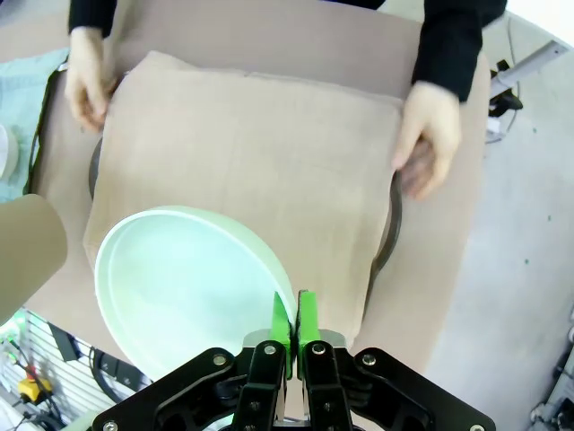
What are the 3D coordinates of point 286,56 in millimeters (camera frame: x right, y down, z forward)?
(-1, -219, 397)

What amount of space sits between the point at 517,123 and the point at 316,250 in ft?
4.525

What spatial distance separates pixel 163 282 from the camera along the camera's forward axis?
0.168m

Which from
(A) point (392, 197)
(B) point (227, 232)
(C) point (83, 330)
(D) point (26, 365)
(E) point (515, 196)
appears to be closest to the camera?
(B) point (227, 232)

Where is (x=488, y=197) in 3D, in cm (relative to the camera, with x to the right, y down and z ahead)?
(87.0, -10.0, 122.9)

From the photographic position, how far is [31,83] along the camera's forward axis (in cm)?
43.0

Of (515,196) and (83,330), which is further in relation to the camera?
(515,196)

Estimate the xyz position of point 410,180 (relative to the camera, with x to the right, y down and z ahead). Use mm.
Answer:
(144, -48, 363)

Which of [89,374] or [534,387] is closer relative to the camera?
[89,374]

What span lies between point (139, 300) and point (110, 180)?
318 mm

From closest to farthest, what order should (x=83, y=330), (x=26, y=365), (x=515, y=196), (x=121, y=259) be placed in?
(x=121, y=259), (x=83, y=330), (x=26, y=365), (x=515, y=196)

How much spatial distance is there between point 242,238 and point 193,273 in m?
0.052

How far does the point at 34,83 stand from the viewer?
0.429m

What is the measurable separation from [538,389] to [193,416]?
202.7cm

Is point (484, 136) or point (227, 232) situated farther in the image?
point (484, 136)

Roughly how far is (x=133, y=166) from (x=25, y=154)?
0.873ft

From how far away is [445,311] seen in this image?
39.8 centimetres

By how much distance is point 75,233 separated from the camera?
45.1 centimetres

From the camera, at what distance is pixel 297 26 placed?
39.2cm

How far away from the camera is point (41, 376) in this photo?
65.6cm

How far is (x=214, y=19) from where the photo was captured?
40.3 centimetres

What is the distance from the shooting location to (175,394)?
0.082m

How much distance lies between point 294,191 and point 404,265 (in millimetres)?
170
